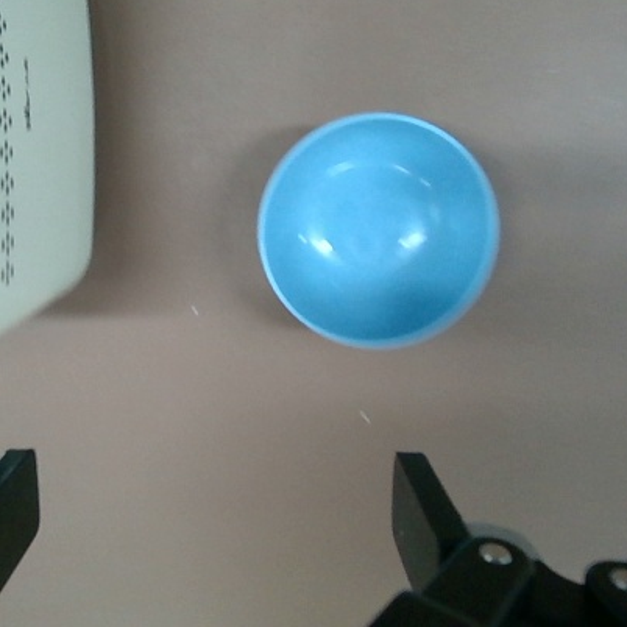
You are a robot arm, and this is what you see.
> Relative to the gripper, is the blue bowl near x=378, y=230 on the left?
no
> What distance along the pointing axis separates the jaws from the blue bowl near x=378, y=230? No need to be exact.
About 0.23 m.
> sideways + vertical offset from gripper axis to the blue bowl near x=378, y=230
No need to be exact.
Right: 0.09 m / up: 0.06 m.
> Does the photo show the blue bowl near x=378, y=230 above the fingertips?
Yes.
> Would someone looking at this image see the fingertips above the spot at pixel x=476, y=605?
Yes.
